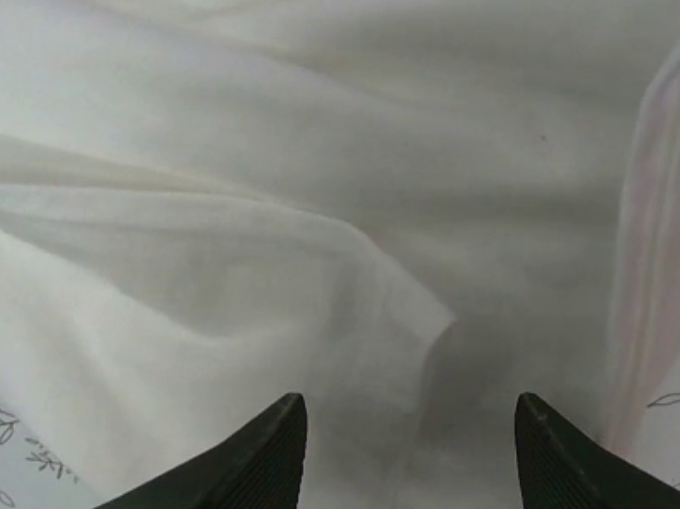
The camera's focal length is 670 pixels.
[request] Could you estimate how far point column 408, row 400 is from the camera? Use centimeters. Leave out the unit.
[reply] 16.0
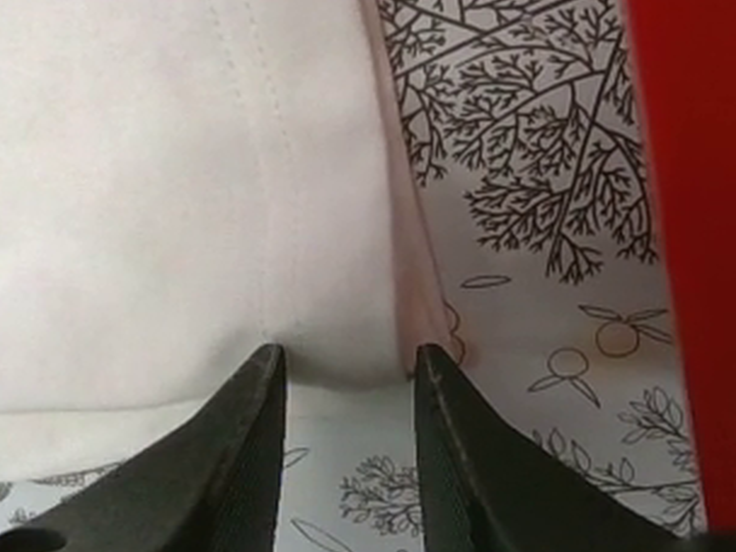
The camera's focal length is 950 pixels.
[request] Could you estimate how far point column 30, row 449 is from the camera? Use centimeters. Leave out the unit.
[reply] 18.5
